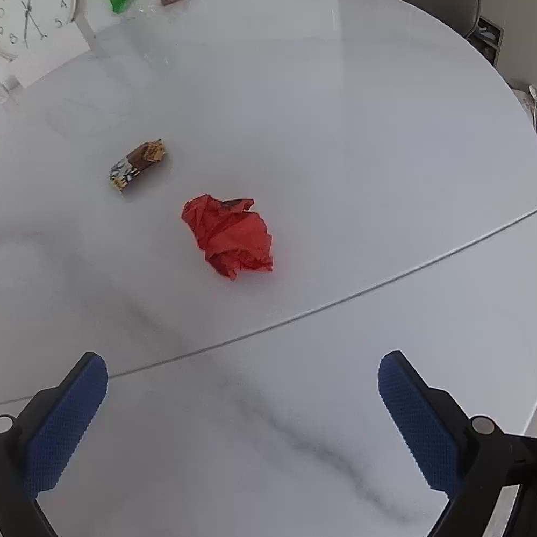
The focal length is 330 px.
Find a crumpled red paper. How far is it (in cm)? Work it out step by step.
Location: (230, 241)
Endpoints: (208, 194), (252, 271)
Size in pixels = √((252 - 208)² + (271 - 194)²) = 89 px
Physical size ≈ 6.0 cm
Depth = focal length · physical size / size in pixels = 330 · 6.0 / 89 = 22.2 cm
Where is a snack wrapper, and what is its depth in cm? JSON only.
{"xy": [137, 165], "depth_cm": 29.9}
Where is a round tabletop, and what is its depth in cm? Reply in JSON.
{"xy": [350, 86], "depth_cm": 31.3}
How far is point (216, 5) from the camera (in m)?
0.518
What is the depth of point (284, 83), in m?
0.337
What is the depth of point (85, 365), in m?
0.097
